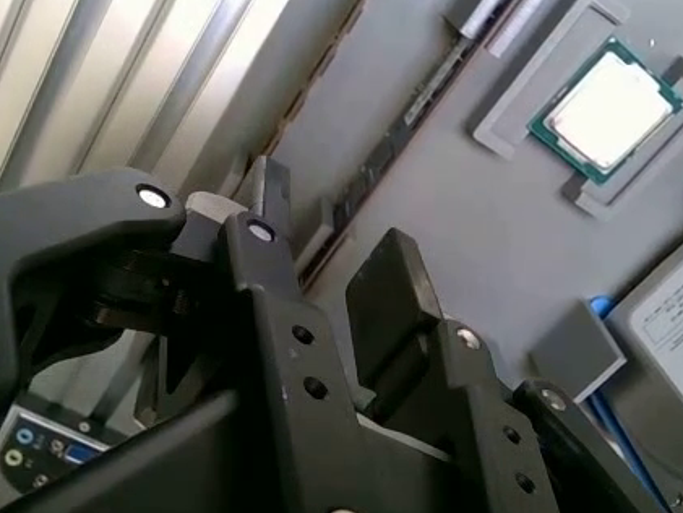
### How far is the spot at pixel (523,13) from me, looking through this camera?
7.3in

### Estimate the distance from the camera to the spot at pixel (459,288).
10.4in

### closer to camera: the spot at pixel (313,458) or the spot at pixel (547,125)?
The spot at pixel (313,458)

